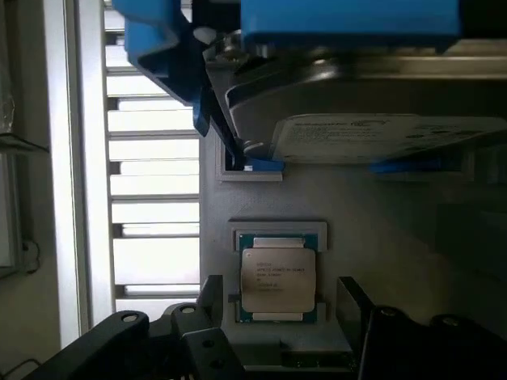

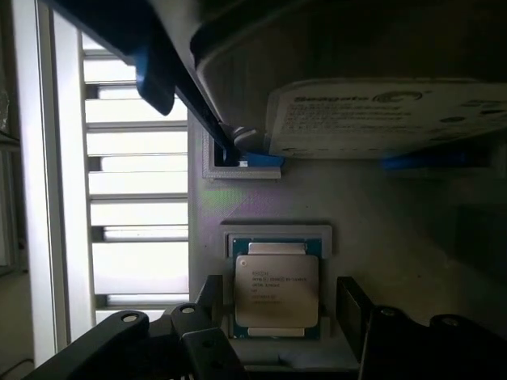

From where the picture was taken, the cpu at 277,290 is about 15.8 cm away.
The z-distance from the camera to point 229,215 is 17.1 cm.
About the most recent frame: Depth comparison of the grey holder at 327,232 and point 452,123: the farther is the grey holder at 327,232.
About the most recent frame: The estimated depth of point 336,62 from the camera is 4.3 cm.
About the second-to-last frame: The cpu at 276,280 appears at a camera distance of 18.0 cm.
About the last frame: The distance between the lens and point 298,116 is 7.1 cm.
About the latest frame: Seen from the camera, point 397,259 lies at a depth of 17.0 cm.
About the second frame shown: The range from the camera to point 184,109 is 17.6 cm.
